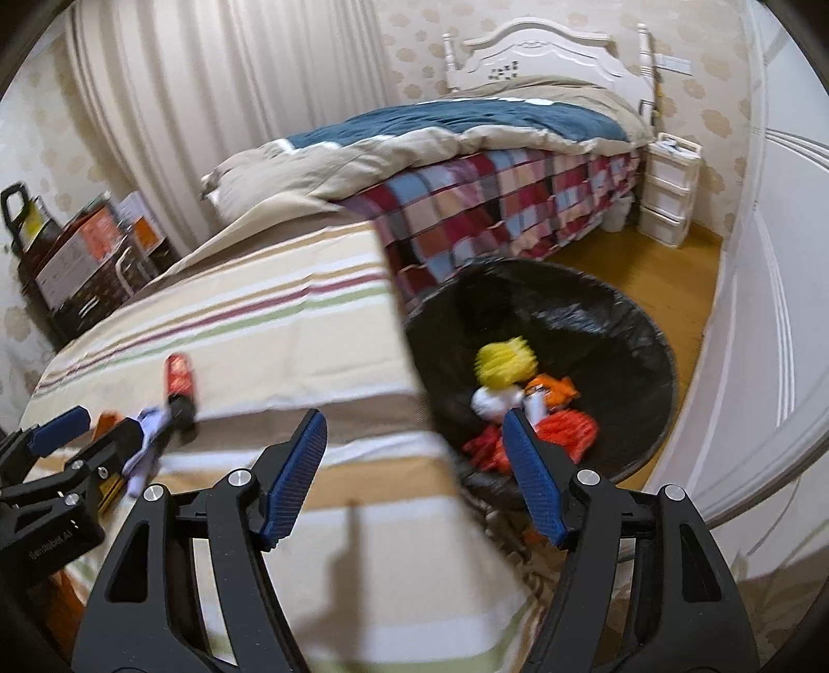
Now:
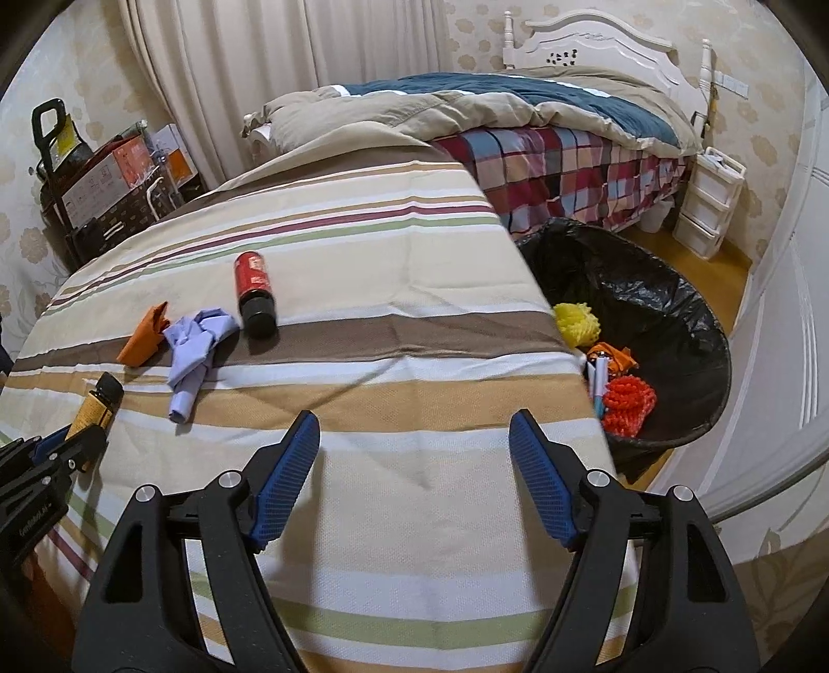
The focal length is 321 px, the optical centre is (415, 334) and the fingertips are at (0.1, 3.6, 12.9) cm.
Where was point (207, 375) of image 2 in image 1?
[153, 462]
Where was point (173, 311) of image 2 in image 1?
[129, 405]
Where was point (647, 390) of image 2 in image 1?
[585, 422]
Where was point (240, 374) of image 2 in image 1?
[173, 461]
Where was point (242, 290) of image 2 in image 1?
[168, 392]
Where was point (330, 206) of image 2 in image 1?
[248, 291]
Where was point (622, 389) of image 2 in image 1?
[551, 428]
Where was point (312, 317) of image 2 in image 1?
[218, 412]
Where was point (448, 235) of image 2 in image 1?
[333, 316]
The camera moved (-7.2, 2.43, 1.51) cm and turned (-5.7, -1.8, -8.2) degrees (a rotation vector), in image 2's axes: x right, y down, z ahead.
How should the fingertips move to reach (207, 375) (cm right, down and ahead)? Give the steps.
Same point in image 1: (153, 462)
Lens distortion: too large to triangulate
Depth: about 15.2 cm
Right of the camera: about -11.8 cm
Down from the camera: about 2.3 cm
From the fingertips = (right, down, depth) - fingertips = (-11.8, 2.3, 15.2) - (0.1, 3.6, 12.9) = (-11.9, -1.3, 2.3) cm
Between the fingers? no
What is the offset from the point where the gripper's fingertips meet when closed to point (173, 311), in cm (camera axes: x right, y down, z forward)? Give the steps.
Same point in image 1: (129, 405)
Lens distortion: too large to triangulate
Depth: about 19.7 cm
Right of the camera: about -19.0 cm
Down from the camera: about -1.7 cm
From the fingertips = (right, down, depth) - fingertips = (-19.0, -1.7, 19.7) - (0.1, 3.6, 12.9) = (-19.1, -5.3, 6.8) cm
Between the fingers? no
